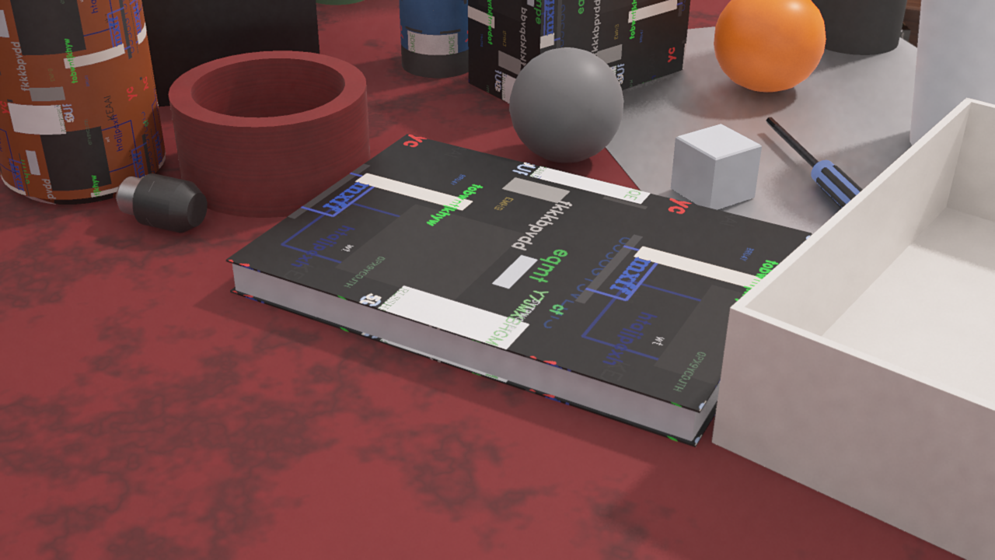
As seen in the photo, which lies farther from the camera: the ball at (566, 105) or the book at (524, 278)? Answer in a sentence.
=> Of the ball at (566, 105) and the book at (524, 278), the more remote from the camera is the ball.
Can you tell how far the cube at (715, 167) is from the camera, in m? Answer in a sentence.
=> The scene depth at the cube at (715, 167) is 0.556 meters.
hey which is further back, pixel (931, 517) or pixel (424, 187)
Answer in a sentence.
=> Measured from the camera, the farther of pixel (931, 517) and pixel (424, 187) is pixel (424, 187).
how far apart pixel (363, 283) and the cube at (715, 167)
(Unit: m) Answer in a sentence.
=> Going straight from pixel (363, 283) to the cube at (715, 167) covers 0.185 meters.
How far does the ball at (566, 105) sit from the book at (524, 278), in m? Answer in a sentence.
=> The ball at (566, 105) lies at a distance from the book at (524, 278) of about 0.127 meters.
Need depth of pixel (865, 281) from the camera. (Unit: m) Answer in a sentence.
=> Relative to the camera, pixel (865, 281) sits at a depth of 0.500 meters.
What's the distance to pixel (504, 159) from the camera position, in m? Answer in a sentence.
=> Pixel (504, 159) appears at a camera distance of 0.580 meters.
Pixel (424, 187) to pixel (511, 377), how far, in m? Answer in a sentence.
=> From pixel (424, 187) to pixel (511, 377) it is 0.139 meters.
